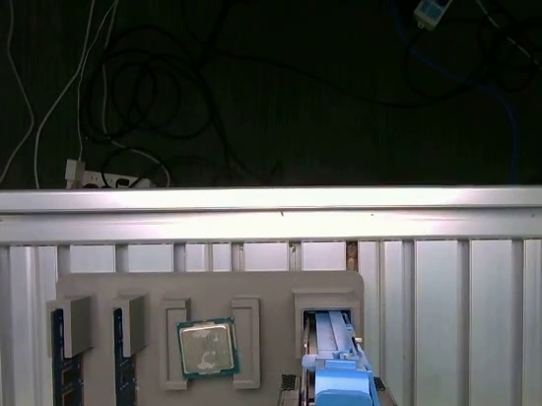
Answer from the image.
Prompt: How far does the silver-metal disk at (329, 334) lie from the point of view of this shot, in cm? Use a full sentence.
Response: In camera coordinates, the silver-metal disk at (329, 334) has a depth of 18.7 cm.

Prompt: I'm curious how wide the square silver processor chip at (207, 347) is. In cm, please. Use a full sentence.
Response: The true width of the square silver processor chip at (207, 347) is 3.6 cm.

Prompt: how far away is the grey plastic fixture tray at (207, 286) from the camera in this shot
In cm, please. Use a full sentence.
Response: In camera coordinates, the grey plastic fixture tray at (207, 286) has a depth of 26.1 cm.

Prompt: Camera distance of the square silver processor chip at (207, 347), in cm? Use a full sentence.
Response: Measured from the camera, the square silver processor chip at (207, 347) is 25.1 cm away.

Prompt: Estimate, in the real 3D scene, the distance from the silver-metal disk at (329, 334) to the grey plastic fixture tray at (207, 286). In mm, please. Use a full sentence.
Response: The grey plastic fixture tray at (207, 286) lies at a distance from the silver-metal disk at (329, 334) of about 110 mm.

